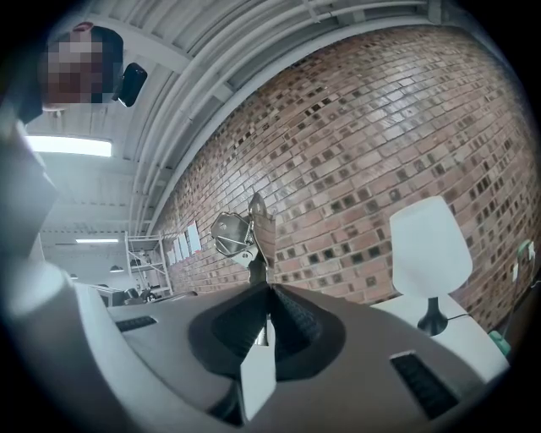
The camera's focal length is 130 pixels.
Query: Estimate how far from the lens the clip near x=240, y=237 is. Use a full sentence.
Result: Measured from the camera, the clip near x=240, y=237 is 11.5cm away.
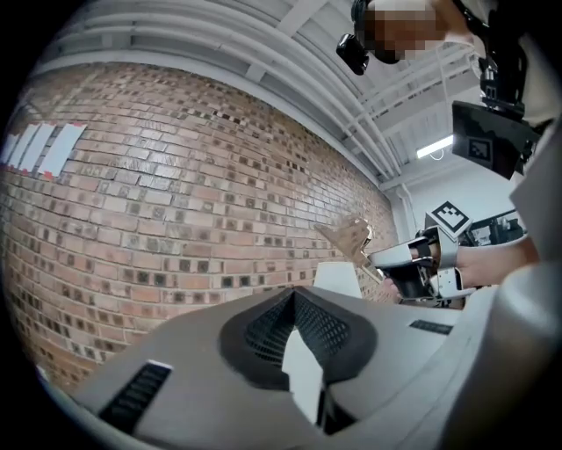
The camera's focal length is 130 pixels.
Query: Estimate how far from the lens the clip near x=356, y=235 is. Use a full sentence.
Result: Measured from the camera, the clip near x=356, y=235 is 20.1cm away.
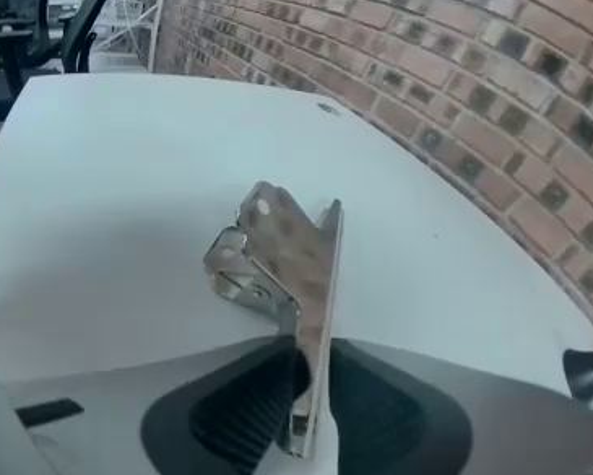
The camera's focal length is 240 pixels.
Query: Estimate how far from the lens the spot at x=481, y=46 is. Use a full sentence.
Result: Measured from the camera, the spot at x=481, y=46 is 28.3cm away.
